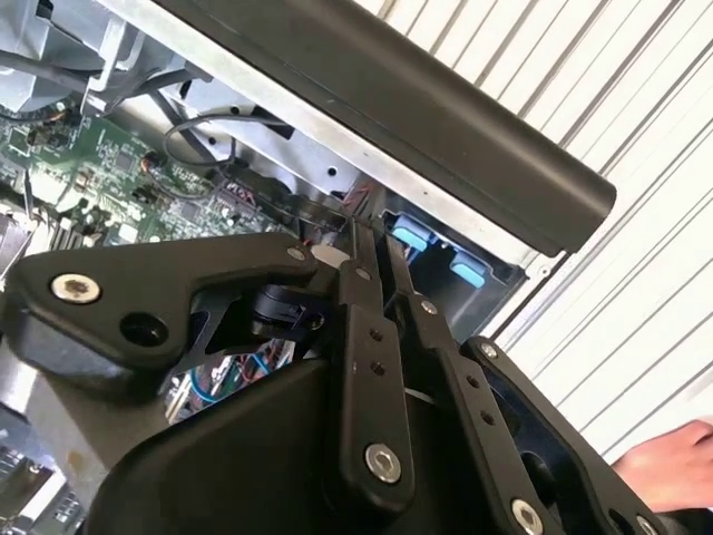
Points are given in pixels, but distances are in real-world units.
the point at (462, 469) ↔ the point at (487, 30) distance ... 30 cm
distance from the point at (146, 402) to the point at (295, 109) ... 13 cm
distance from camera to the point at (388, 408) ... 8 cm
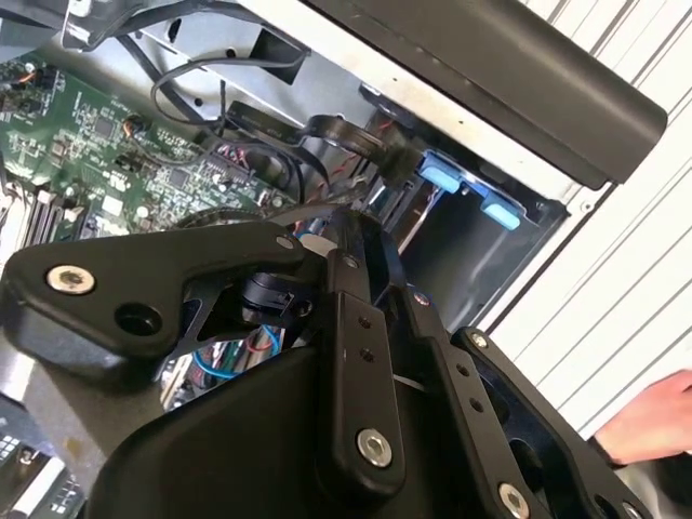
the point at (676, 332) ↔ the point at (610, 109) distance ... 34 cm
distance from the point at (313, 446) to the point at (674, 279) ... 41 cm
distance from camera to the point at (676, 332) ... 38 cm
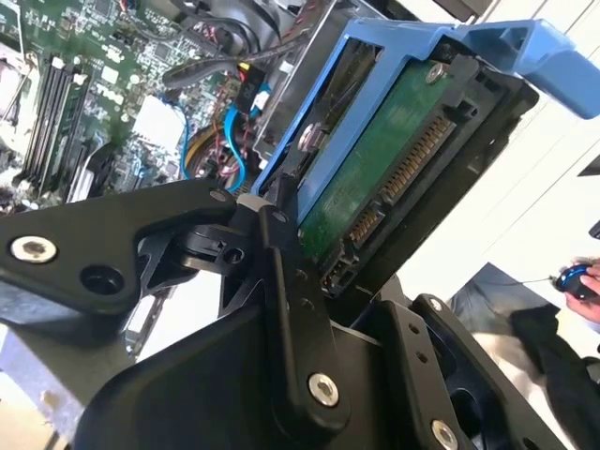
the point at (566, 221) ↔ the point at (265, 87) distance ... 54 cm
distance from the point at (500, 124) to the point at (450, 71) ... 2 cm
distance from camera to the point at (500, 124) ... 9 cm
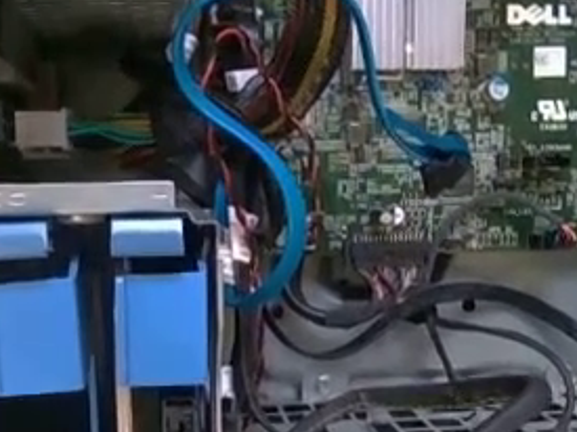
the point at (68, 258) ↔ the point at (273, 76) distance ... 11 cm
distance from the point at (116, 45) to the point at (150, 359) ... 16 cm
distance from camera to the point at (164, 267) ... 19 cm
